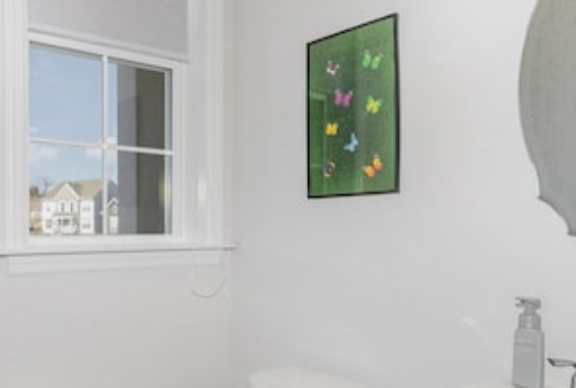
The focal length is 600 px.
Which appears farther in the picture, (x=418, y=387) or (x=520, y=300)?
(x=418, y=387)

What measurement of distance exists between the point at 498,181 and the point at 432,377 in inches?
20.7

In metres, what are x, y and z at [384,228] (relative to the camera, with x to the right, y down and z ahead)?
(0.26, 0.10, 1.70)

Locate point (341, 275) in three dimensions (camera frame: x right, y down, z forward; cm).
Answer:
(15, 25, 180)

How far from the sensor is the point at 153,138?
2.09 m

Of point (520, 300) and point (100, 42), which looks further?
point (100, 42)

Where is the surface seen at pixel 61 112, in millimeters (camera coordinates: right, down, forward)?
(-719, -256, 1832)

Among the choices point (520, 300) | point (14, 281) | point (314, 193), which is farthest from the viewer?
point (314, 193)

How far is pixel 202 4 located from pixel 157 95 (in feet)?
1.17

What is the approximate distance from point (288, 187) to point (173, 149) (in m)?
0.46

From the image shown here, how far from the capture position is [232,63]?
85.8 inches

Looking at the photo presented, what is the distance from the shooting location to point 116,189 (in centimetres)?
197

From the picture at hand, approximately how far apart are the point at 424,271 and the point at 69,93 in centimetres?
120

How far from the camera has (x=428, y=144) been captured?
63.6 inches

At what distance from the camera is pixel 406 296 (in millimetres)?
1641

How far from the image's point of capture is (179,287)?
1988 mm

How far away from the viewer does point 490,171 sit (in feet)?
4.91

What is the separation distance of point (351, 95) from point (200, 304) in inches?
34.3

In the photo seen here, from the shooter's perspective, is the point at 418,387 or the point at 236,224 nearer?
the point at 418,387

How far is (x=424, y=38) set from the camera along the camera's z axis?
163cm

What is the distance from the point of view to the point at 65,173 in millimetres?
1835

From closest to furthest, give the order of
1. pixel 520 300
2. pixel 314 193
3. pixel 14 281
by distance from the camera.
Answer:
1. pixel 520 300
2. pixel 14 281
3. pixel 314 193

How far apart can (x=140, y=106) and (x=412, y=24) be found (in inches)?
37.0
